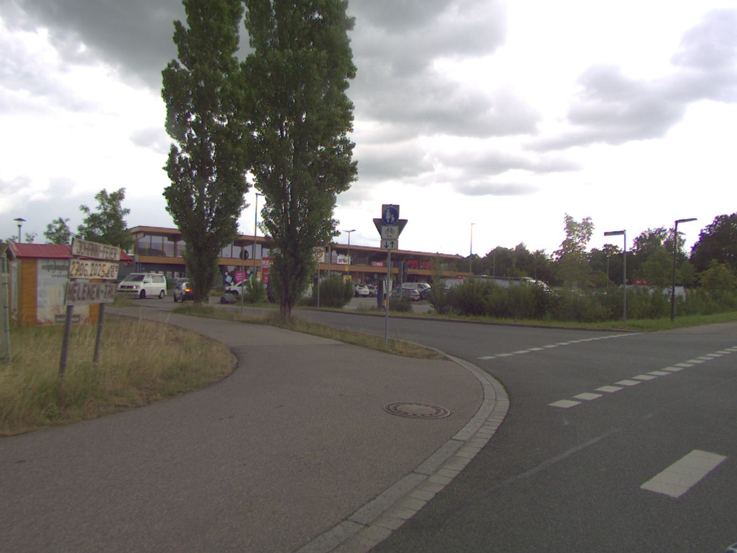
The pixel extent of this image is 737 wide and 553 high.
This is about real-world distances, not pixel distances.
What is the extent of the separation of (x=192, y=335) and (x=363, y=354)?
4413 millimetres

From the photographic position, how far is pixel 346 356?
397 inches

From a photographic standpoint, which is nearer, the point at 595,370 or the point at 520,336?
the point at 595,370

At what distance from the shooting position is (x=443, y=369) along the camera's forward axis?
923 centimetres

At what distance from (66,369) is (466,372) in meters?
6.11

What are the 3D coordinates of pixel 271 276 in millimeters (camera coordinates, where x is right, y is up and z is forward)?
(-3287, -15, 17593)

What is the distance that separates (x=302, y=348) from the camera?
10.9 meters

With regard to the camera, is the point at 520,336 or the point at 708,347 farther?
the point at 520,336

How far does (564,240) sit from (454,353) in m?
17.9

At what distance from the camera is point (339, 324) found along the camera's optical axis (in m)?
18.6

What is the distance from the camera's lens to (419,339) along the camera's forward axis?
568 inches

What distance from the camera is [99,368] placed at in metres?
6.68

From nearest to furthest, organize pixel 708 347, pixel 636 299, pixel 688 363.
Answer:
pixel 688 363
pixel 708 347
pixel 636 299

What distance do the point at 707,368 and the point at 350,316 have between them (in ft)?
47.7

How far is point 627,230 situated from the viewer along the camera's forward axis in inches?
817

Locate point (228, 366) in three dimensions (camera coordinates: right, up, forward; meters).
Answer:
(-2.29, -1.41, 8.44)

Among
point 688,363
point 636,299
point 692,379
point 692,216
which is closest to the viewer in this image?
point 692,379

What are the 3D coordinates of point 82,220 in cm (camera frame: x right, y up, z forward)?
(-1850, 354, 3282)

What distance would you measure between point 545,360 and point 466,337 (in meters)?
4.57

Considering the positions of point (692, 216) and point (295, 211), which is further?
point (692, 216)

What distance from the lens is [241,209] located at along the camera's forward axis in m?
23.9

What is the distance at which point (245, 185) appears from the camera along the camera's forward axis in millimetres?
23680

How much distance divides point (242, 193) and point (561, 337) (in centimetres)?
1443
